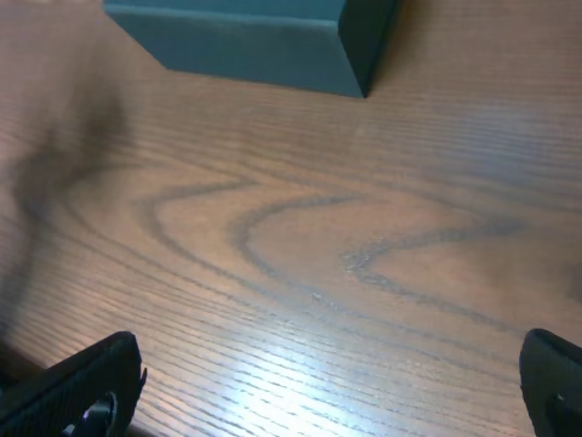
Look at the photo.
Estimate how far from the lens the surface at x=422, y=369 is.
Around 9.2 inches.
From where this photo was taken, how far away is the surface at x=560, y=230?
Looks like 8.8 inches.
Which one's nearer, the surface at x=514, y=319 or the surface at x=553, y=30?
The surface at x=514, y=319 is in front.
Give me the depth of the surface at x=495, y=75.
It's about 10.3 inches away.
